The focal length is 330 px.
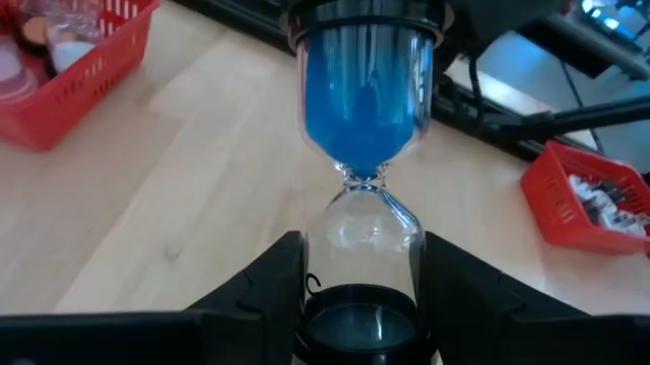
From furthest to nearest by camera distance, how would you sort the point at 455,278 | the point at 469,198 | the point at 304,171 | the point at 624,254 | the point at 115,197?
1. the point at 624,254
2. the point at 469,198
3. the point at 304,171
4. the point at 115,197
5. the point at 455,278

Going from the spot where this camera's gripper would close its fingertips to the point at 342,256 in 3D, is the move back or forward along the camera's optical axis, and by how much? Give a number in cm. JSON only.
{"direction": "back", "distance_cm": 2.5}

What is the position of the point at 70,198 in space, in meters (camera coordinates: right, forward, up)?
(-0.167, 0.212, -0.008)

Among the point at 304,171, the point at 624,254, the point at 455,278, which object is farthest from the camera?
the point at 624,254

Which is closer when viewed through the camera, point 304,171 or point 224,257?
point 224,257

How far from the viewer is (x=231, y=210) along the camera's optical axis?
0.247m

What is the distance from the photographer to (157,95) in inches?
11.06

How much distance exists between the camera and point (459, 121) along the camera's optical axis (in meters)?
0.402

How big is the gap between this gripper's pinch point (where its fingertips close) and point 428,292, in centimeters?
2.8

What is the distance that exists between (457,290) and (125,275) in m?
0.199

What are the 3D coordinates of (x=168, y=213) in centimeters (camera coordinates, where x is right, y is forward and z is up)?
(-11.2, 22.9, -1.9)

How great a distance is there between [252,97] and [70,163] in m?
0.157

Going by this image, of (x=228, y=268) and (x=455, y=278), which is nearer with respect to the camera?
(x=455, y=278)

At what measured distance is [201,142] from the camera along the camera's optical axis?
0.890 feet

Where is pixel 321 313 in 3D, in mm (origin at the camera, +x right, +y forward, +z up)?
(-2, 83, -32)

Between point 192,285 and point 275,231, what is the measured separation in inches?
2.71

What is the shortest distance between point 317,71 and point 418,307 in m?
0.067

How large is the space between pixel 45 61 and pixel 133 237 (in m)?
0.149

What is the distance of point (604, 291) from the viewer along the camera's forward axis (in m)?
0.345

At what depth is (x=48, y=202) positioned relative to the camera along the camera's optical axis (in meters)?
0.206

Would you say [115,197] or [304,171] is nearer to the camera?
[115,197]

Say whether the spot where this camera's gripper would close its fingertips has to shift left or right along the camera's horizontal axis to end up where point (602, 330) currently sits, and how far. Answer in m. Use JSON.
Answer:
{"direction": "right", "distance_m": 0.024}

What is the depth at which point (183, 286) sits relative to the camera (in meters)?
0.208

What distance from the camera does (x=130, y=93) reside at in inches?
10.69

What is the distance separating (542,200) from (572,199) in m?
0.036

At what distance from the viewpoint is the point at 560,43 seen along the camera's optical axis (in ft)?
2.111

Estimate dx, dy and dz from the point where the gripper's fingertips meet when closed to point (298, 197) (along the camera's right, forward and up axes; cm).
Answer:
(-3.5, 16.5, 1.0)
